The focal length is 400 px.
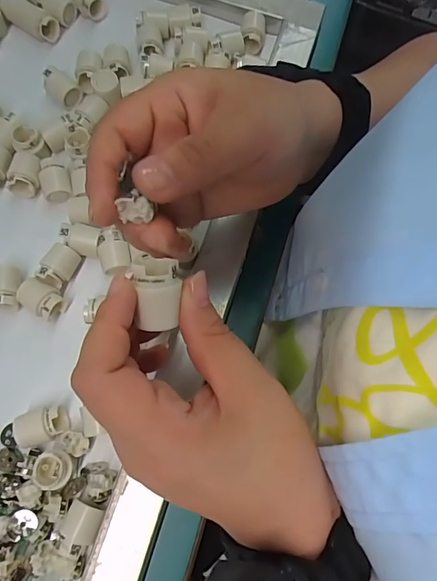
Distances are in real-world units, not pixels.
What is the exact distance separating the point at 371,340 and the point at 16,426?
20.7cm

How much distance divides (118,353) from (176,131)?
3.98 inches

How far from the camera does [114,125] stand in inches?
6.42

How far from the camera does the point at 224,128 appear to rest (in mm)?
164

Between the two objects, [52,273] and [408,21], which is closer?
[52,273]

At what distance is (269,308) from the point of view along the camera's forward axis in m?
0.293

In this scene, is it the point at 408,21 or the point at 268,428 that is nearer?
the point at 268,428

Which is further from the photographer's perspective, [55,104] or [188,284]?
[55,104]

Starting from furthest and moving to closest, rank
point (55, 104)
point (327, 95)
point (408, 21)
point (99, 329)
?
point (408, 21) → point (55, 104) → point (327, 95) → point (99, 329)

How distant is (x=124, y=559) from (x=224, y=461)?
0.127m

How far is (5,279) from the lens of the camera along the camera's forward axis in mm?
256

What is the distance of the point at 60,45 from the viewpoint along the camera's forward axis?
0.331 metres

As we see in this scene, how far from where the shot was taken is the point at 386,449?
136 mm

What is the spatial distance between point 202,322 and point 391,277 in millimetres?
77

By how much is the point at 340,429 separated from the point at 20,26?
386 millimetres

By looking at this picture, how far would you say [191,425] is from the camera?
0.139 meters

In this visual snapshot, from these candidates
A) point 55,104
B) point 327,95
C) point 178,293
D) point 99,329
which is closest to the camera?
point 99,329

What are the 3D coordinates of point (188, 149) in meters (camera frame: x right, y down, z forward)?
(-0.012, -0.055, 0.159)

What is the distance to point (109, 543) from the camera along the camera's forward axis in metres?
0.218

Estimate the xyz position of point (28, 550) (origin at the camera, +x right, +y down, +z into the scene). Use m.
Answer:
(-0.106, 0.144, 0.220)

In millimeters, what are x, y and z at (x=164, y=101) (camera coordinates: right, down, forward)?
(-23, -80, 171)

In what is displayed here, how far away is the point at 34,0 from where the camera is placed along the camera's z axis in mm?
329

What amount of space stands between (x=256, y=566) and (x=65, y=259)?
0.670 ft
